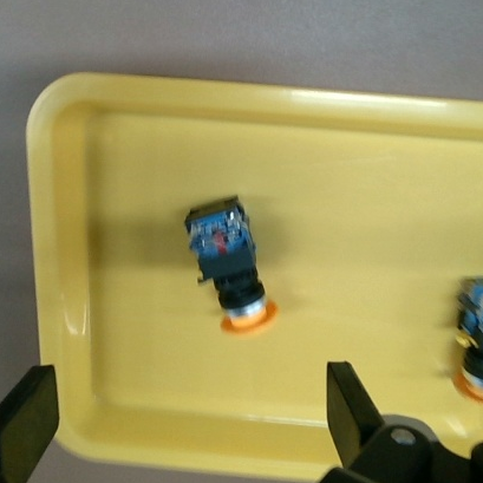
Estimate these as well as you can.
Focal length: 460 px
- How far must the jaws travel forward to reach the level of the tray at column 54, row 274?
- 12.4 centimeters.
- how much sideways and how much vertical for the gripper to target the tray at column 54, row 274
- Left by 9.3 centimeters, then up by 0.2 centimeters.
